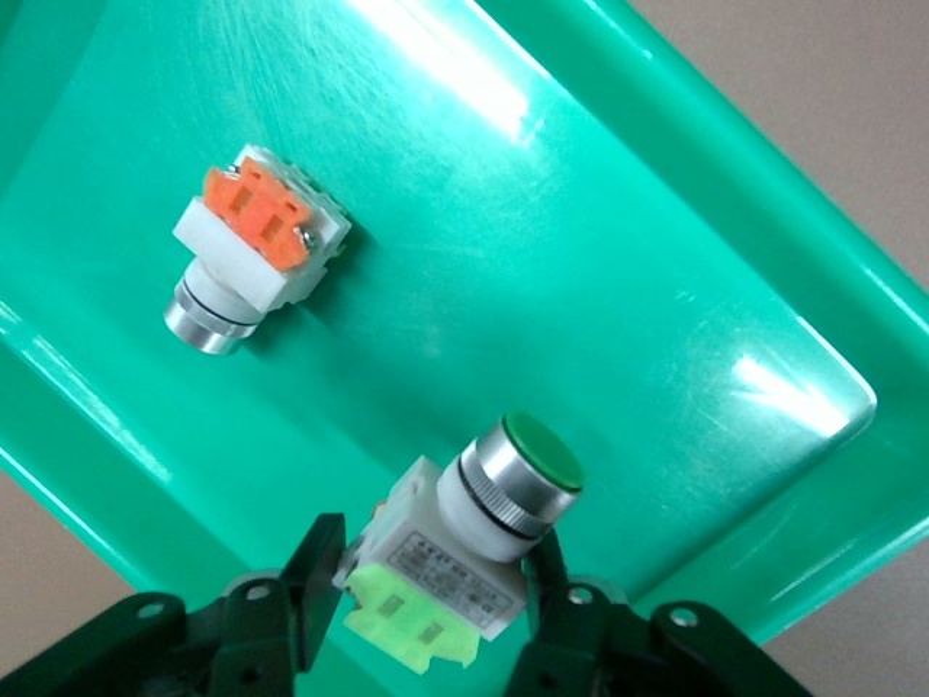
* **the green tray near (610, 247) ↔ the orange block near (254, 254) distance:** 10.4 cm
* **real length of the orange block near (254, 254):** 6.3 cm
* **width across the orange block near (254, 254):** 4.2 cm
